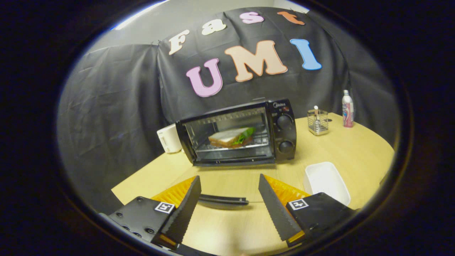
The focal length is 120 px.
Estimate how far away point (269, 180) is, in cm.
12.1
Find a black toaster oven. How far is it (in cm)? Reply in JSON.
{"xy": [280, 133], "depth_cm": 26.5}
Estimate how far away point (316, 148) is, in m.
0.312
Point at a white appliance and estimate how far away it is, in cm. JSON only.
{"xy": [170, 139], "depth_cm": 58.7}
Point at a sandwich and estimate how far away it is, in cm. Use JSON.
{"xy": [230, 137], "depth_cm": 33.4}
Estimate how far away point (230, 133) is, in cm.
35.8
